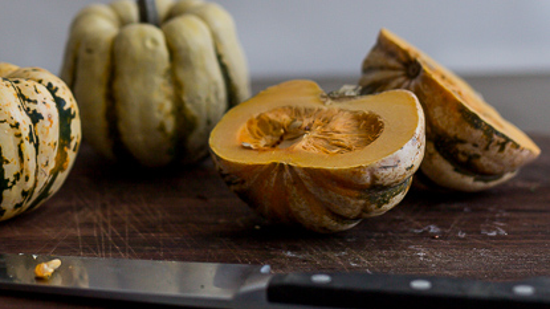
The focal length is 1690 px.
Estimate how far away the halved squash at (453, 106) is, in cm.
79.7
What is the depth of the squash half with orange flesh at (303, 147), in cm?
75.1
